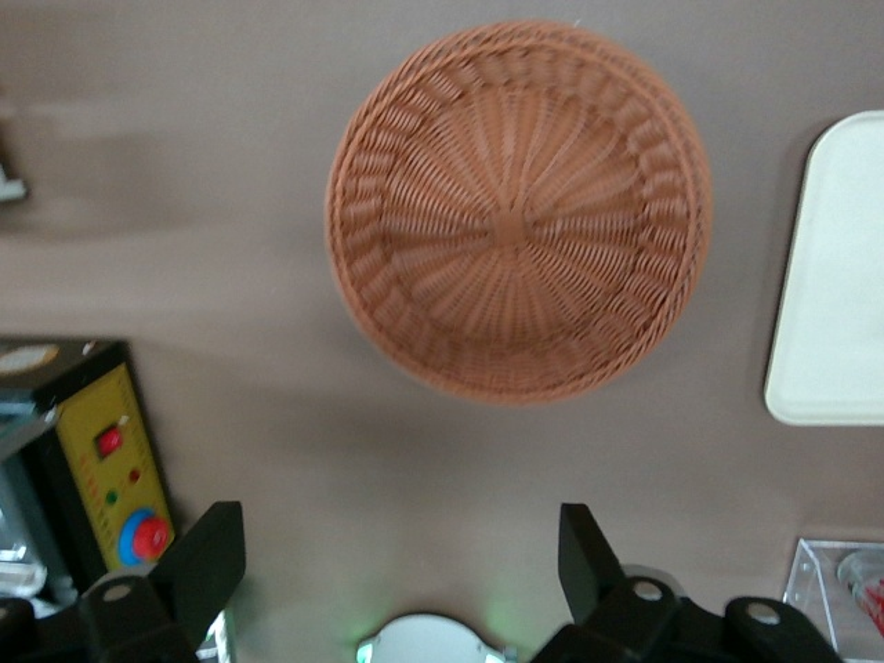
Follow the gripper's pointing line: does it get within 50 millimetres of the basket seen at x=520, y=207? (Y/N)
N
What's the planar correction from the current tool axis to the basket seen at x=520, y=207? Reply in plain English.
Move 75 millimetres right and 112 millimetres up.
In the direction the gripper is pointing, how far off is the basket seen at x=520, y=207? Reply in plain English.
About 302 millimetres, forward only.
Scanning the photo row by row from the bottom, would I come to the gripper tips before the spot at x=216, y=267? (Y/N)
Y.
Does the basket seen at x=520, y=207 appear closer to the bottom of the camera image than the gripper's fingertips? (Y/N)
N.
